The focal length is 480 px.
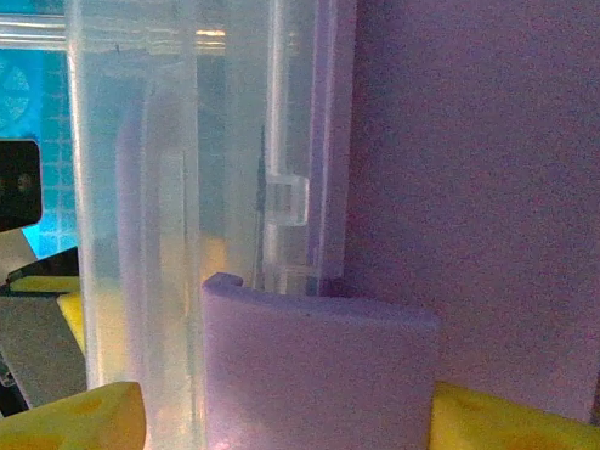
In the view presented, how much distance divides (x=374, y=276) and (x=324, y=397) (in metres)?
0.034

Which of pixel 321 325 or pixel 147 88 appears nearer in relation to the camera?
pixel 321 325

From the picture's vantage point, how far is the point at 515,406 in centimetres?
7.9

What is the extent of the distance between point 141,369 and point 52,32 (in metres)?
0.784

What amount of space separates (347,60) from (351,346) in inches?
2.17

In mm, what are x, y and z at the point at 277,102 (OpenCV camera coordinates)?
(-5, -25, 97)

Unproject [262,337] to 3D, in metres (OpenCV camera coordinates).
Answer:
(-0.007, 0.020, 0.084)

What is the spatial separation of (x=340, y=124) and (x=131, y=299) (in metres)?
0.064

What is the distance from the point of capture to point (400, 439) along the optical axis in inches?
3.15

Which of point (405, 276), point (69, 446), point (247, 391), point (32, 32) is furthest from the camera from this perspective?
point (32, 32)

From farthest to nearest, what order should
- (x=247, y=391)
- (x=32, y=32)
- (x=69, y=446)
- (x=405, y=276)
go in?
(x=32, y=32) → (x=405, y=276) → (x=247, y=391) → (x=69, y=446)

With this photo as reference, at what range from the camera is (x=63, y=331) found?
155 millimetres

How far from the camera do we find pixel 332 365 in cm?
8.1

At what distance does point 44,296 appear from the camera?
0.505ft

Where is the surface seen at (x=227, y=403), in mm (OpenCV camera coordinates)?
(-14, 33, 88)

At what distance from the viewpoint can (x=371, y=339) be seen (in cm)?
7.9

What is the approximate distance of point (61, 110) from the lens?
0.742 meters

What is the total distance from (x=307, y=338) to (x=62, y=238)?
2.494 ft

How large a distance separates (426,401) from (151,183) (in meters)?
0.072

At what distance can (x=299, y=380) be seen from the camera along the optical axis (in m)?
0.083

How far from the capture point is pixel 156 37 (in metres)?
0.100

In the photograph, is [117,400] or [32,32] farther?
[32,32]

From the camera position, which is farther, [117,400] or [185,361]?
[185,361]
